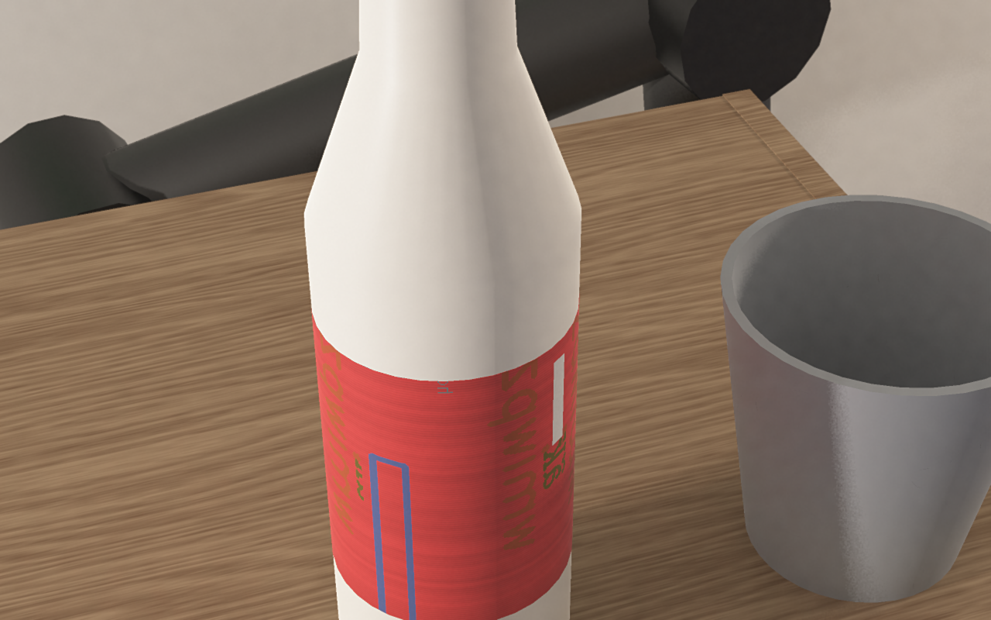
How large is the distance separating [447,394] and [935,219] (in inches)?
6.81

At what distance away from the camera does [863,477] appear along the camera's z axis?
432 mm

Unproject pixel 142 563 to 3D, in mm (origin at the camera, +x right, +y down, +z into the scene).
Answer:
(-99, 71, 482)

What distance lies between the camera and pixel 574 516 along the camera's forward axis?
496 mm

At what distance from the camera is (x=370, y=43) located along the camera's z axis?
0.340 meters

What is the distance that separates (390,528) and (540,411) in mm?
46

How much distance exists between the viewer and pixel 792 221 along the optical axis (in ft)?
1.546

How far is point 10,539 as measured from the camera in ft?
1.608

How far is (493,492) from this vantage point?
386mm

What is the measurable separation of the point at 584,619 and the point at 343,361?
5.11 inches

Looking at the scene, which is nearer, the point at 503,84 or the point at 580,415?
the point at 503,84

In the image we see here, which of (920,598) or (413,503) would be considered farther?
(920,598)

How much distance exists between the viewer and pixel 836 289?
487 millimetres

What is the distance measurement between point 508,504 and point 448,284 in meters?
0.065

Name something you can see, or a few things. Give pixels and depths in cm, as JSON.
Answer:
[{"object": "cup", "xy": [846, 445], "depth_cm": 42.5}]

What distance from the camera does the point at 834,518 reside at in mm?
446

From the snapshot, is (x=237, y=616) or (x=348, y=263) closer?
(x=348, y=263)

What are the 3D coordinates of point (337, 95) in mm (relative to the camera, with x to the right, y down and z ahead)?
(-69, -93, 752)
